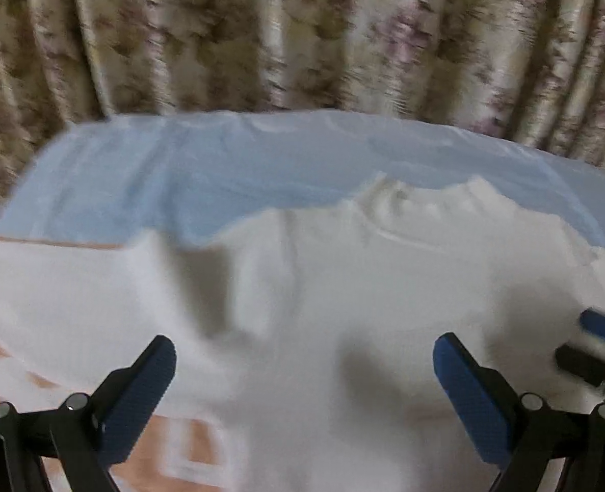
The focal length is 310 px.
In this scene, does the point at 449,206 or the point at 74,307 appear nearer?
the point at 74,307

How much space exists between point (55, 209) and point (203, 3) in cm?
43.3

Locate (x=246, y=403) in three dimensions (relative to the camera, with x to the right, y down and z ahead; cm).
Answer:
(-3.4, 9.7, 17.3)

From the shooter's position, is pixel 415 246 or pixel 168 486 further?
pixel 415 246

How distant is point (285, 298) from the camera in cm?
22.2

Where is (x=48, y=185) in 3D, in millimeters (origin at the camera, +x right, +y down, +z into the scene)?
(-322, -75, 295)

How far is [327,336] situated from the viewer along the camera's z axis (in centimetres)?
20.5

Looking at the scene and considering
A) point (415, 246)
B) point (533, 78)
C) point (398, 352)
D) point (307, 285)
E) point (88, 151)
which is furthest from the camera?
point (533, 78)

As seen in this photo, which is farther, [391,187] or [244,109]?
[244,109]

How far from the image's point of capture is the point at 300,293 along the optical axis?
0.23 m

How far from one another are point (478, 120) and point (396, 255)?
0.49 meters

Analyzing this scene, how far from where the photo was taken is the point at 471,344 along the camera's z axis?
7.89 inches

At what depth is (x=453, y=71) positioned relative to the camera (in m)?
0.53

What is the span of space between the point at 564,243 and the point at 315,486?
0.34 m

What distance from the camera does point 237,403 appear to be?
17.3 centimetres

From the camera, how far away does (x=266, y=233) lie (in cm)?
25.5

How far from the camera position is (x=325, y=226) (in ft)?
0.87

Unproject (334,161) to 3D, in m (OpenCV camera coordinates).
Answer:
(0.035, -0.093, 0.334)

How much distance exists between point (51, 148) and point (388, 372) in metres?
0.52

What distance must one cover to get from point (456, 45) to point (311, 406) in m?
0.67

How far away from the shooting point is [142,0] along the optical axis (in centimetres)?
35.3

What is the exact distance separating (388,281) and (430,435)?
12.0cm

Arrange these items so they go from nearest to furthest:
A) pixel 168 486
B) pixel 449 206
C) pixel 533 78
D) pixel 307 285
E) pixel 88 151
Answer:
1. pixel 168 486
2. pixel 307 285
3. pixel 449 206
4. pixel 88 151
5. pixel 533 78
